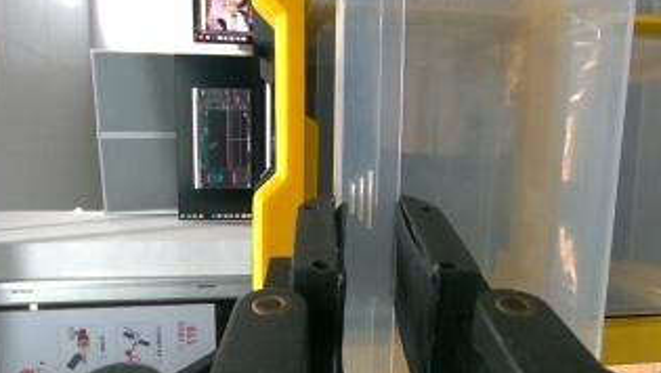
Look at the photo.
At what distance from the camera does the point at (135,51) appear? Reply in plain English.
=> Roughly 1.83 m.
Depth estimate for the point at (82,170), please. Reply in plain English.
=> 3.07 m from the camera.
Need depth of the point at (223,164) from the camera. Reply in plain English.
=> Depth: 1.62 m.
